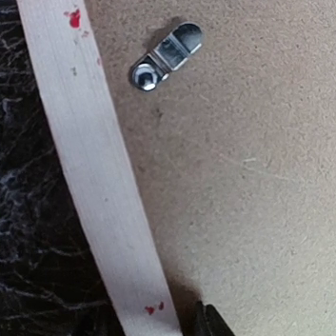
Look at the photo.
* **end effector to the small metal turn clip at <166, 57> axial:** 30 mm
